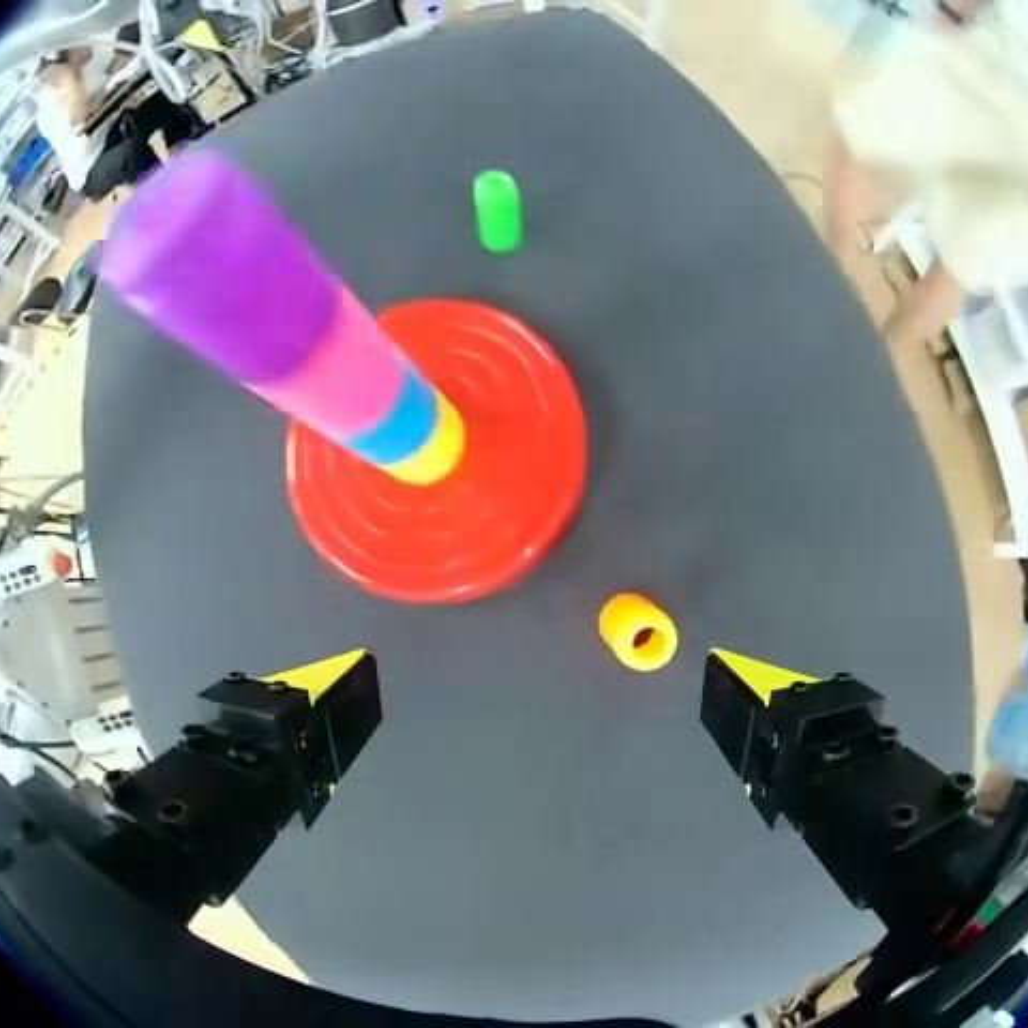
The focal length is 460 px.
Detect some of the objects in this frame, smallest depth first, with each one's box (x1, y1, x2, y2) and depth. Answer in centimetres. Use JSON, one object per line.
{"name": "yellow cylinder", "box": [600, 593, 679, 672], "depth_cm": 18.4}
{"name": "green cylinder", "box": [473, 169, 523, 253], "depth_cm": 21.1}
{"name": "red plate", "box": [287, 300, 587, 604], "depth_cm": 22.3}

